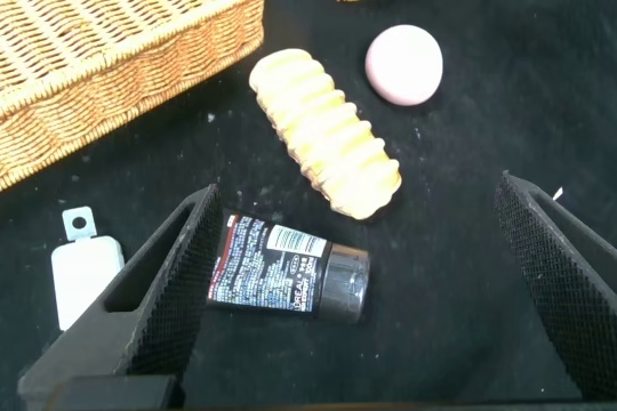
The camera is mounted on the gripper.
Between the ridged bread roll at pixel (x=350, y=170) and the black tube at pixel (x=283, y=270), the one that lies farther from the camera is the ridged bread roll.
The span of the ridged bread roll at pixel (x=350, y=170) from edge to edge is 0.06 m.
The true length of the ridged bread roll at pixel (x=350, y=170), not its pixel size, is 0.14 m.
